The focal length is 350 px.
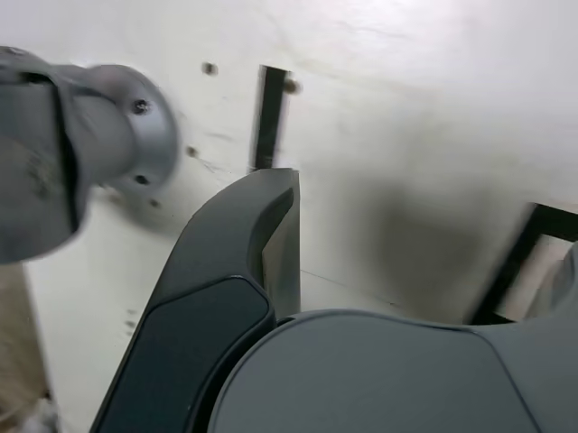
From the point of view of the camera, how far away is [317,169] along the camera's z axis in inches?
10.12

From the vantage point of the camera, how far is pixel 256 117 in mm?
255

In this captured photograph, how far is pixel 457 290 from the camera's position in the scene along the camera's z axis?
0.25 meters

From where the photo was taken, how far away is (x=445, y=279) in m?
0.25

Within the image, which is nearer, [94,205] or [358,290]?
[358,290]

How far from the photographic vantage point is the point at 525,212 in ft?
0.71

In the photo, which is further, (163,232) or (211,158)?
(163,232)

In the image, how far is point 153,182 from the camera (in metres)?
0.30

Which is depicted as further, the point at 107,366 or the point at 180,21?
the point at 107,366

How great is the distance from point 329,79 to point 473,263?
0.16 metres

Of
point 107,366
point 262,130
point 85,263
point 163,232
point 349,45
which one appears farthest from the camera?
point 107,366

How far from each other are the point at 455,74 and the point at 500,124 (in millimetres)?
40

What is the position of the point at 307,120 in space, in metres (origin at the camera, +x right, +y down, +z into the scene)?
(0.015, -0.067, 0.244)

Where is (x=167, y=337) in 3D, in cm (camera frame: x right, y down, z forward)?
(-2.2, 2.3, 6.6)

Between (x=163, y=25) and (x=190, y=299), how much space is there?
0.25 meters

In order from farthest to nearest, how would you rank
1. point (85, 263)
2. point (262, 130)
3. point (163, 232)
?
point (85, 263) > point (163, 232) > point (262, 130)

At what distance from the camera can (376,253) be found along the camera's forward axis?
0.26m

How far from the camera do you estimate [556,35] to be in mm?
179

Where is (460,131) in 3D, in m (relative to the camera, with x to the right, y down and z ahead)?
(0.106, -0.052, 0.213)

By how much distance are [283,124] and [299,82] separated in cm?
3.1

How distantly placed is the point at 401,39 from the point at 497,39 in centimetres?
5.0

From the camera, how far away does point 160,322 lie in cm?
6.9

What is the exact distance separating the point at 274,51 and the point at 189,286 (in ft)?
0.66
